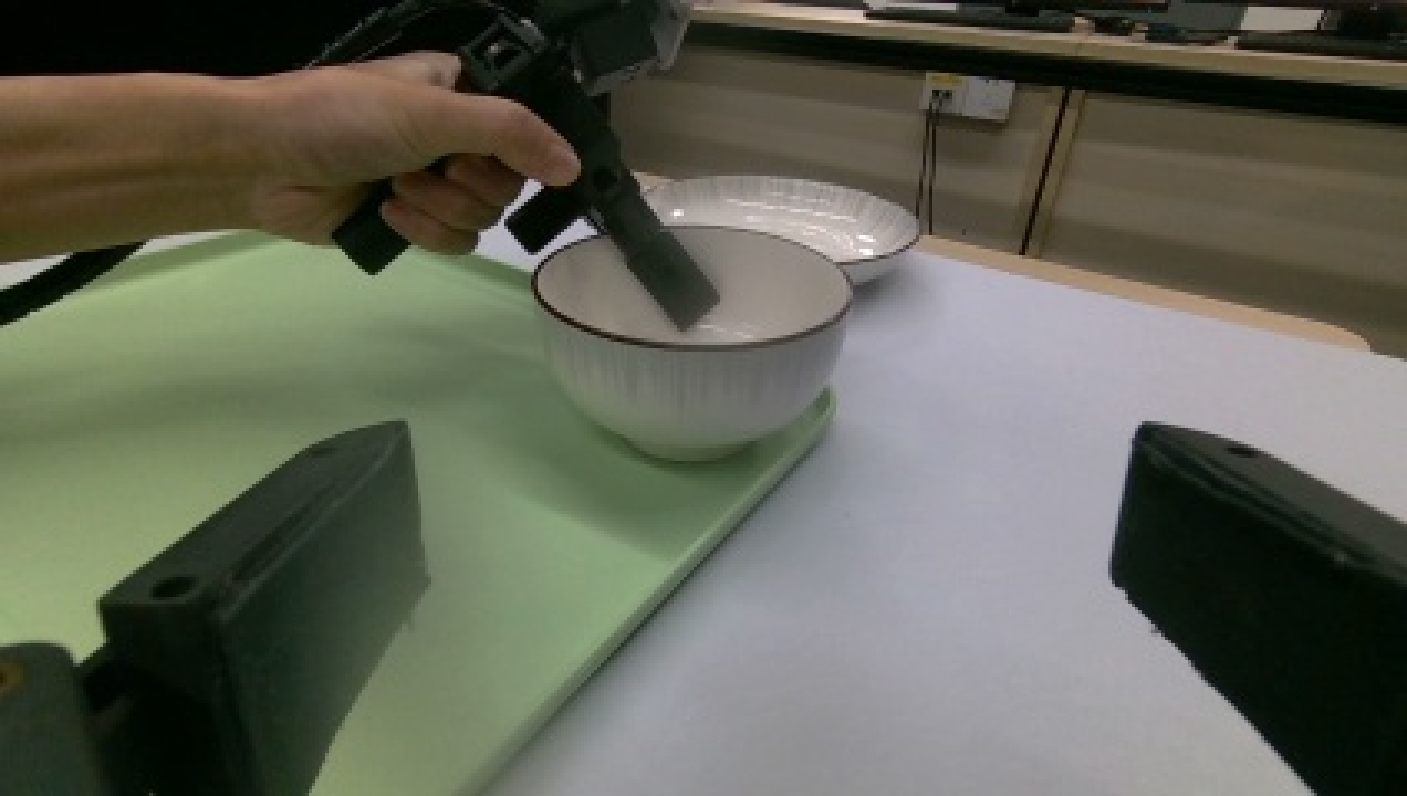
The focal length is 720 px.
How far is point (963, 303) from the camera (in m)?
0.42
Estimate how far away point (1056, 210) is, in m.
1.47
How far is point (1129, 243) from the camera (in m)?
1.43
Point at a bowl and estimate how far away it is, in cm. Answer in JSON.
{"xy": [701, 389], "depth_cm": 22.6}
